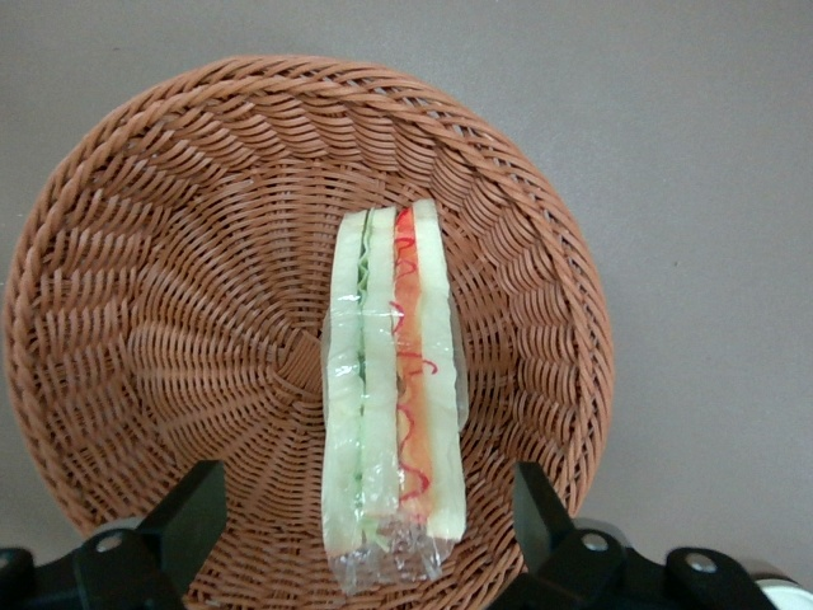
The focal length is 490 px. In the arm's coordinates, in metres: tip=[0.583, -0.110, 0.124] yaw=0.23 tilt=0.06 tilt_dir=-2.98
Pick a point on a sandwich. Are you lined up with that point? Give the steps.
Sandwich: pixel (391, 399)
Spot straight below the gripper: (374, 463)
Offset right in the picture ≈ 0.004 m
Offset up in the picture ≈ 0.017 m
Picture right, in the arm's axes = (cos(yaw), sin(yaw)) = (cos(0.23), sin(0.23)) = (0.974, 0.228)
Picture up, in the arm's axes = (-sin(yaw), cos(yaw)) = (-0.228, 0.974)
Move = offset right * picture right + offset up * picture up = 0.004 * (0.974, 0.228) + 0.017 * (-0.228, 0.974) = (0.000, 0.017) m
Target = tip + move = (0.583, -0.110) + (0.000, 0.017) = (0.583, -0.093) m
Length of the move = sqrt(0.000^2 + 0.017^2) = 0.017 m
Lined up (within 0.02 m)? 0.017 < 0.02, so yes
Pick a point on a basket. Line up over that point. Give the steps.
Basket: pixel (153, 291)
Spot straight below the gripper: (374, 463)
Offset right in the picture ≈ -0.136 m
Offset up in the picture ≈ 0.046 m
Picture right, in the arm's axes = (cos(yaw), sin(yaw)) = (cos(0.23), sin(0.23)) = (0.974, 0.228)
Picture up, in the arm's axes = (-sin(yaw), cos(yaw)) = (-0.228, 0.974)
Move = offset right * picture right + offset up * picture up = -0.136 * (0.974, 0.228) + 0.046 * (-0.228, 0.974) = (-0.143, 0.014) m
Target = tip + move = (0.583, -0.110) + (-0.143, 0.014) = (0.440, -0.096) m
Length of the move = sqrt((-0.143)^2 + 0.014^2) = 0.144 m
Already lined up (within 0.02 m)? 0.144 >= 0.02, so no
